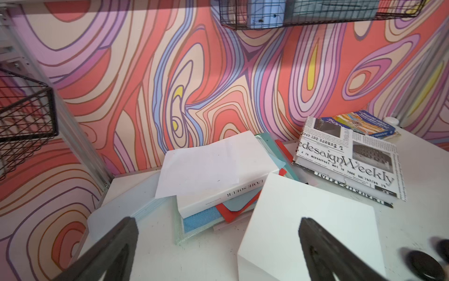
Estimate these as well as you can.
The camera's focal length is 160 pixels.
how should the end effector move to reach the white box @ (270, 258), relative to itself
Answer in mm. Leave out the unit. Positive means left and up and forward.
[-60, -139, 56]
